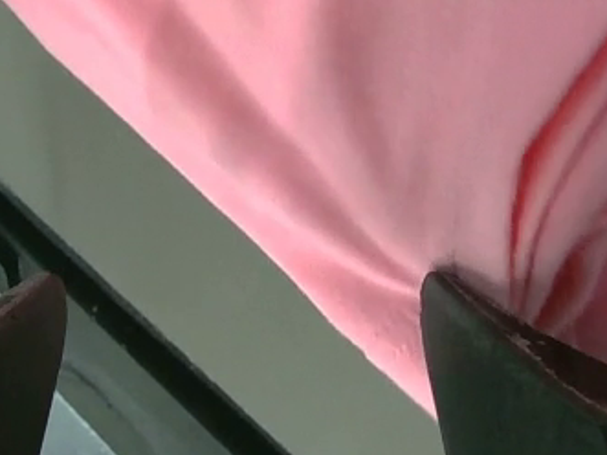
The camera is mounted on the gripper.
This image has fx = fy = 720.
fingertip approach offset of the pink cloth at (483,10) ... 1 cm
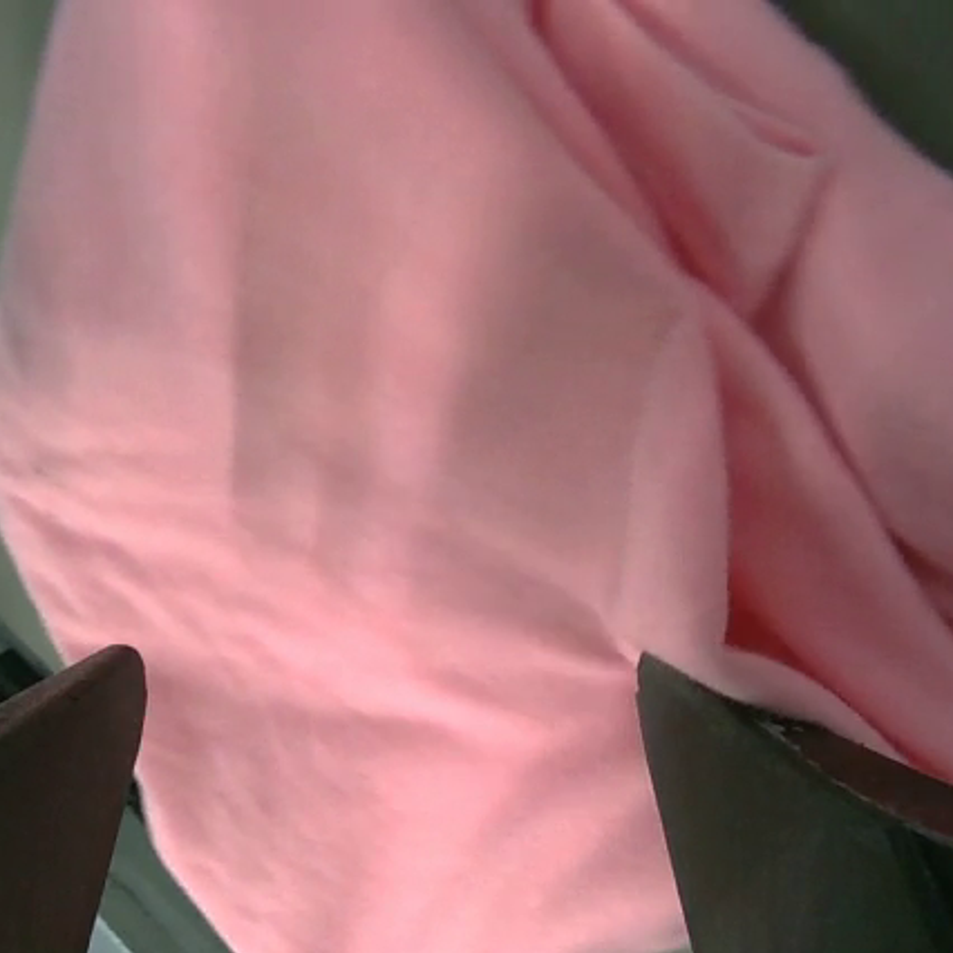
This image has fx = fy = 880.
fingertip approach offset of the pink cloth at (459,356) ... 3 cm
